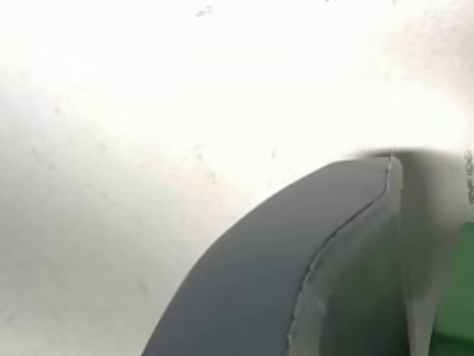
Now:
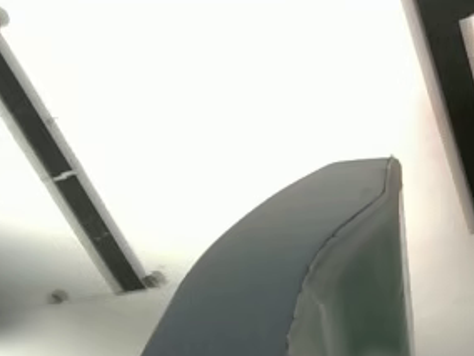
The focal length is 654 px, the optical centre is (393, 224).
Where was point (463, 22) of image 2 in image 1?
out of view
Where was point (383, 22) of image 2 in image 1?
out of view
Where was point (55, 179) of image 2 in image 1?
out of view
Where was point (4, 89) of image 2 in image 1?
out of view
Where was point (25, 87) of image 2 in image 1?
out of view
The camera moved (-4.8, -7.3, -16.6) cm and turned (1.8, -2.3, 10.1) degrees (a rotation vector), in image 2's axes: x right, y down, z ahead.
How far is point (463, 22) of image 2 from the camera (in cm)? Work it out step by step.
In image 1: out of view, so can't triangulate
Depth by eye ≈ 23.2 cm
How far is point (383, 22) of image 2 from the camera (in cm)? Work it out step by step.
In image 1: out of view, so can't triangulate
Depth by eye ≈ 23.7 cm
